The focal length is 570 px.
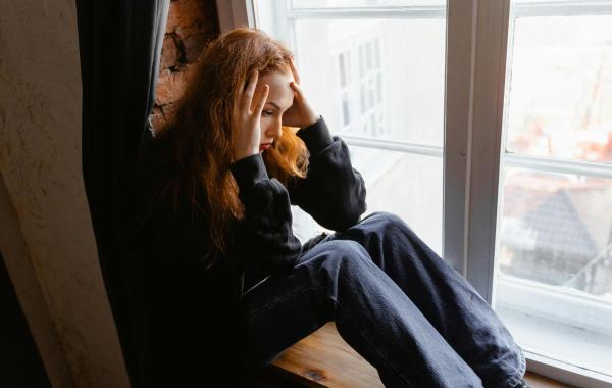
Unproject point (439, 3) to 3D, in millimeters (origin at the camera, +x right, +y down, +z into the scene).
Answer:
(302, -431, 1285)

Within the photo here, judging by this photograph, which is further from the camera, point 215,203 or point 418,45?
point 418,45

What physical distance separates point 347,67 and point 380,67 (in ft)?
0.34

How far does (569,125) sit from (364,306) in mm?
608

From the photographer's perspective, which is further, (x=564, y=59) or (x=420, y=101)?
(x=420, y=101)

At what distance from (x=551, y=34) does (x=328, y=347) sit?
89 cm

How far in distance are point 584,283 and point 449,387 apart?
20.7 inches

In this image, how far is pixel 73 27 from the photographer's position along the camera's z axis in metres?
1.24

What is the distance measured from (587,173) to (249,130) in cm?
74

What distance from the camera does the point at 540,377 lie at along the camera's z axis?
140cm

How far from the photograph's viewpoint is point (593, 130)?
122 cm

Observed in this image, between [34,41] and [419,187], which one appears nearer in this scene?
[34,41]

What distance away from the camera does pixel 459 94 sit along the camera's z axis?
1251 mm

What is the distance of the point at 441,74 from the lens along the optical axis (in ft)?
4.51

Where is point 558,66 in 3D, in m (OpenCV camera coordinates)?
(0.54, -0.27, 1.22)

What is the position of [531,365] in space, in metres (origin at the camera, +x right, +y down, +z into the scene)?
(0.56, 0.42, 1.40)

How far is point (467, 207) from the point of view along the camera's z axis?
4.41 feet

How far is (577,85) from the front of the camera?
1.21m

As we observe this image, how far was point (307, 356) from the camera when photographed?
140 cm

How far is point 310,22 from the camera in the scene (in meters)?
1.53

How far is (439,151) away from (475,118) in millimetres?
174
